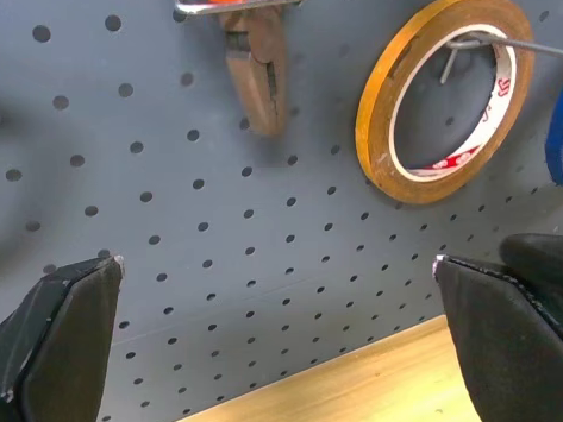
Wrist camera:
### Which object has the greater depth, the hook @ (213, 7) or the yellow roll @ (440, 98)?
The yellow roll.

### Identify the one closer to the camera: the spot at pixel (479, 226) or the spot at pixel (285, 231).
The spot at pixel (285, 231).

### From this vantage point, how far off is the spot at pixel (462, 350)?
9.9 centimetres.

